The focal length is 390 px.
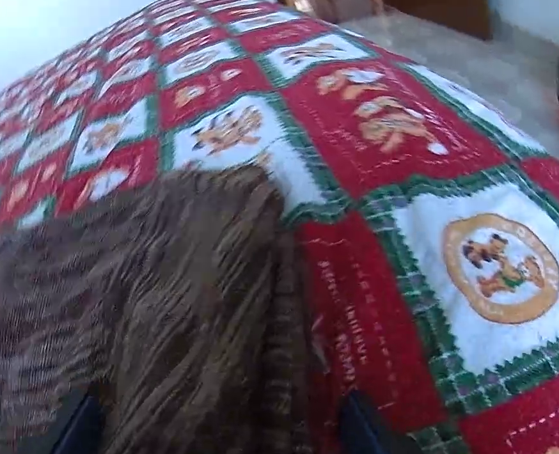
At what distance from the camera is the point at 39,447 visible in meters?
0.07

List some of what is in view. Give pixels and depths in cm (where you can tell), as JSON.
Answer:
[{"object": "quilt", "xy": [500, 269], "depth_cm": 12.9}, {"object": "garment", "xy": [161, 314]}]

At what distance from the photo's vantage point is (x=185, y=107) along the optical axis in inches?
11.98

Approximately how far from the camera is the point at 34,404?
0.11 m

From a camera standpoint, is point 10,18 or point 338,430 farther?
point 10,18

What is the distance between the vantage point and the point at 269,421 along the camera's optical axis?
3.78 inches

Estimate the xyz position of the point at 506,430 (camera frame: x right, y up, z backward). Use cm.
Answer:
(6.9, -5.4, -8.9)

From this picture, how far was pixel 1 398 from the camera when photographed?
113mm

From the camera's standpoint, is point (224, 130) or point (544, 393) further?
point (224, 130)

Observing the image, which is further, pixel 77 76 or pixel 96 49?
pixel 96 49

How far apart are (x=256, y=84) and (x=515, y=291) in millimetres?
241

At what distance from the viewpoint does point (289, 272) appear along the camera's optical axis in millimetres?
132

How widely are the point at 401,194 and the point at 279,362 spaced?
0.09 m

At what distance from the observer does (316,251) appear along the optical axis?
15.3 cm

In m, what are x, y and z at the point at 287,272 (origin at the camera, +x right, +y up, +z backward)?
(0.003, -0.015, -0.132)

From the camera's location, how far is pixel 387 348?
0.12 m

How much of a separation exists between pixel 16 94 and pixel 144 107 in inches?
29.97

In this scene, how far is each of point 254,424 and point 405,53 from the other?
1.99 m
